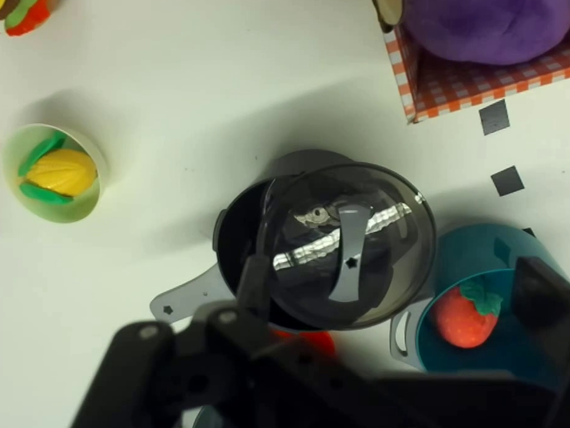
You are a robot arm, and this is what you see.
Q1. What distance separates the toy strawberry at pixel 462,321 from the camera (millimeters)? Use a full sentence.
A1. Looking through the camera, the toy strawberry at pixel 462,321 is about 328 mm away.

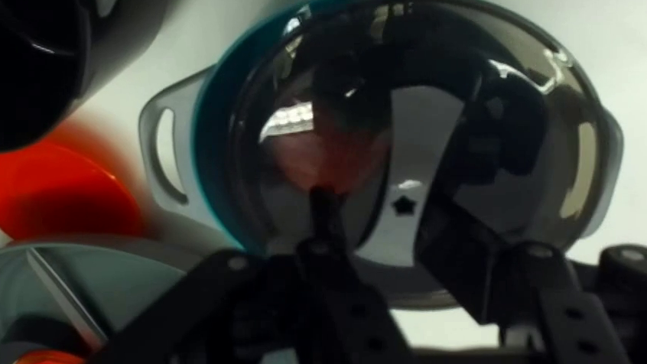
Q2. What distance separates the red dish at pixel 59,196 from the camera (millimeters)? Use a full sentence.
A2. Looking through the camera, the red dish at pixel 59,196 is about 296 mm away.

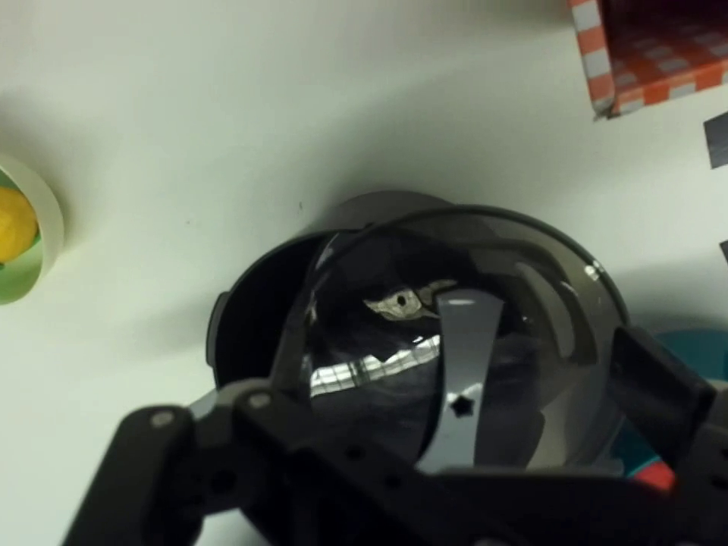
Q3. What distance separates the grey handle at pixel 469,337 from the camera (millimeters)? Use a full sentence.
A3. Looking through the camera, the grey handle at pixel 469,337 is about 171 mm away.

